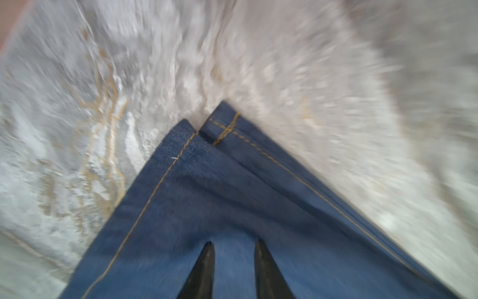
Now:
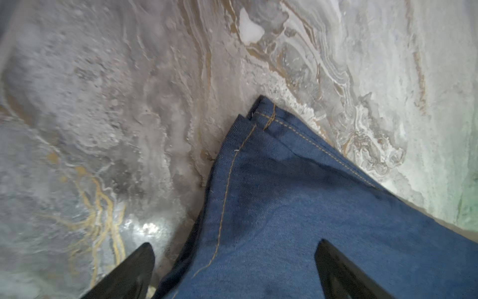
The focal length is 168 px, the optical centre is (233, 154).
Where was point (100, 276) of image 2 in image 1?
[90, 164]
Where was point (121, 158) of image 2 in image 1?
[135, 50]
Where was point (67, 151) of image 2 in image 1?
[96, 31]
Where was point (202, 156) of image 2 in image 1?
[213, 74]
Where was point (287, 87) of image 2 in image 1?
[345, 12]
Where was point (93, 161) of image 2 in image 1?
[112, 46]
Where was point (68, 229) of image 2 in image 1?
[78, 104]
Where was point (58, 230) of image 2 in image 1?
[71, 102]
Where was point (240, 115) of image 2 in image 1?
moved
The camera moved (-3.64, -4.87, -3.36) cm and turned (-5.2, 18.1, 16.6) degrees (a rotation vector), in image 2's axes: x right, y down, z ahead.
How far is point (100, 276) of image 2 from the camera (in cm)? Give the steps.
Match in image 1: (90, 164)
Lens distortion: small, but non-square pixels can throw off triangulation
Estimated depth ≈ 11.8 cm
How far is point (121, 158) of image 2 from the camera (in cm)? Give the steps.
Match in image 1: (135, 50)
Lens distortion: small, but non-square pixels can throw off triangulation
Estimated depth ≈ 11.0 cm
